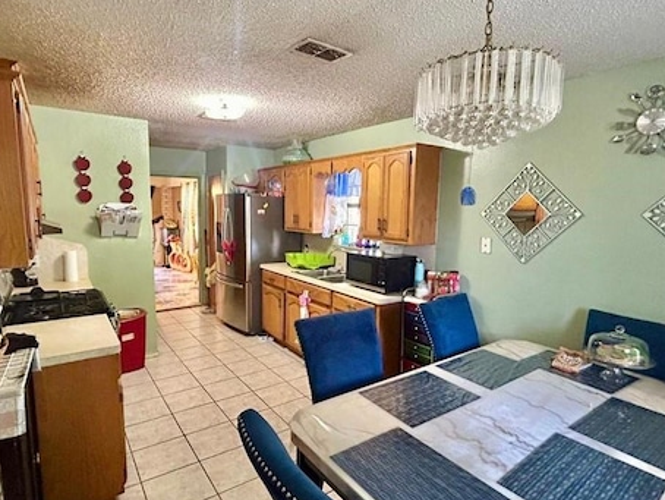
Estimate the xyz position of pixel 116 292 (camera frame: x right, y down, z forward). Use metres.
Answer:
(-2.11, 0.42, 3.67)

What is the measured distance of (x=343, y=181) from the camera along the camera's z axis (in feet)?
12.9

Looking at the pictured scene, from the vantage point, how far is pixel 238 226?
14.8 feet

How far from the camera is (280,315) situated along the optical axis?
4.22 metres

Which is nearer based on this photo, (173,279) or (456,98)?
(456,98)

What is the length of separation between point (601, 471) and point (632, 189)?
172 cm

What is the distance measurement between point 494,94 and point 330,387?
4.62 feet

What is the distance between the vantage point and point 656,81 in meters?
2.12

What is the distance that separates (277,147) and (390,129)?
2.08 metres

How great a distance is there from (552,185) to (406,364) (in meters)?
1.75

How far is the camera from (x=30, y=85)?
264 cm

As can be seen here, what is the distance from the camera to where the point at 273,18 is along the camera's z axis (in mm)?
1727

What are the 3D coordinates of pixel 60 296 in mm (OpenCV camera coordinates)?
(-1814, 316, 2501)

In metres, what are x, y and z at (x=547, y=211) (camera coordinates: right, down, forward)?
(1.45, -0.25, 2.59)

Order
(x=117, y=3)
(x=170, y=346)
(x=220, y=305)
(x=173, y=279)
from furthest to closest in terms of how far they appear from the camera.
(x=173, y=279) > (x=220, y=305) > (x=170, y=346) > (x=117, y=3)

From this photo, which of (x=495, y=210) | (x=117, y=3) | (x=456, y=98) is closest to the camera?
(x=456, y=98)

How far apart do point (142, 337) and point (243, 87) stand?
2.50 meters

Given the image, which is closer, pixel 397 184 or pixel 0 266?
pixel 0 266

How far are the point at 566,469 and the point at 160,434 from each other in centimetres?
243

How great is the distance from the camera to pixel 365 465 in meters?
1.18

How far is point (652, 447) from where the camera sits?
1304 mm

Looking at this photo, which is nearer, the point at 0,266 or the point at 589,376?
the point at 0,266

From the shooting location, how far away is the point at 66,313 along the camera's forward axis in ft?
7.57
